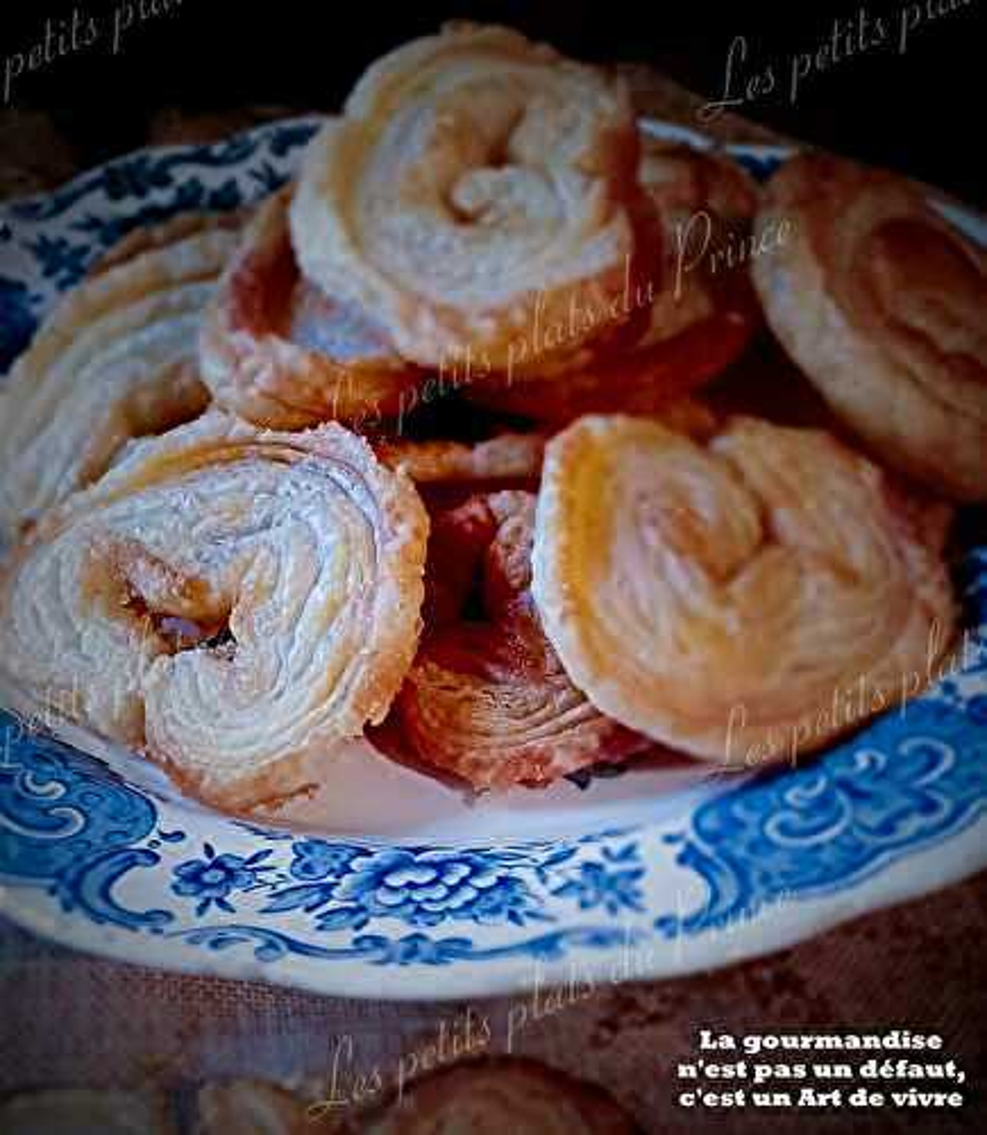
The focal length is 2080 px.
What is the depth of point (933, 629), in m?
0.354
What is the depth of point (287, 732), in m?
0.352
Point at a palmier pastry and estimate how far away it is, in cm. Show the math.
Pixel: (734, 584)
Edge pixels: (538, 530), (947, 643)
Size in pixels = √((947 - 538)² + (643 - 530)²) = 424 px
Real size ≈ 7.2 cm
Distance = focal length · real size / size in pixels = 2080 · 7.2 / 424 = 35.3 cm
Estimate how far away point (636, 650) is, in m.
0.347
